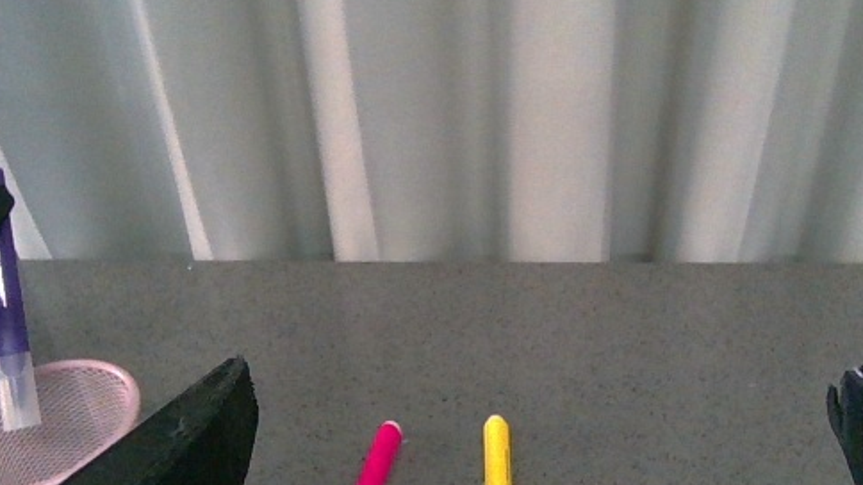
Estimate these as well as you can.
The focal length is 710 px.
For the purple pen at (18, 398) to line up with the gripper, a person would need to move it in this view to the right.
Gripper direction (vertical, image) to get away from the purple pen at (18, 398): up.
